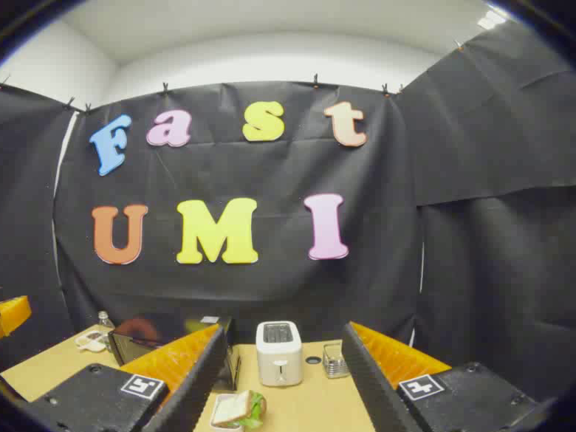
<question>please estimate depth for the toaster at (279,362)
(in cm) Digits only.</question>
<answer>51</answer>
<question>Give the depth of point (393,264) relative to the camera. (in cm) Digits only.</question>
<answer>99</answer>
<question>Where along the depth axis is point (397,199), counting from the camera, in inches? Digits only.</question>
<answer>41</answer>
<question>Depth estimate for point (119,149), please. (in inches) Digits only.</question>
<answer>37</answer>
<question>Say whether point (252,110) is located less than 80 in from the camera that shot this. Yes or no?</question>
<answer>Yes.</answer>
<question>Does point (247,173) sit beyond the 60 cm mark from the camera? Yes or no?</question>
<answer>Yes.</answer>
